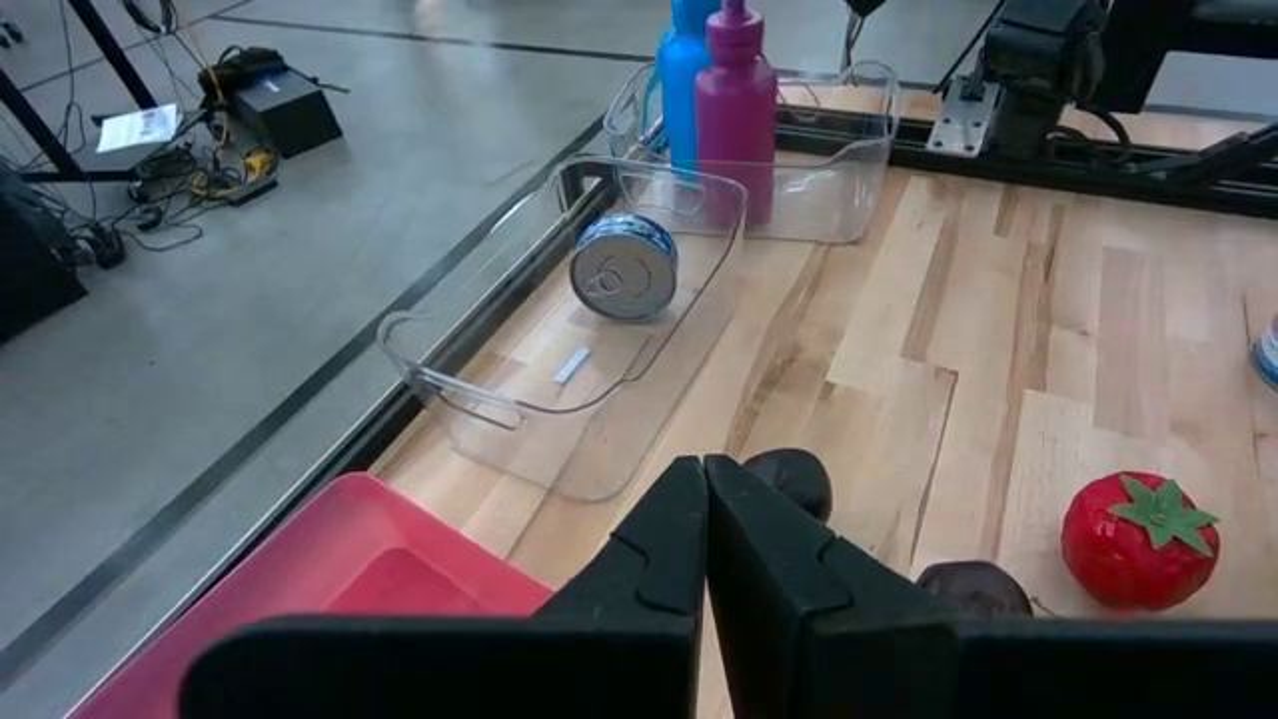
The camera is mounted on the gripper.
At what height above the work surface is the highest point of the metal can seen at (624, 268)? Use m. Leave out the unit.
0.088
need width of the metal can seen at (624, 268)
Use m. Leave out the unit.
0.084
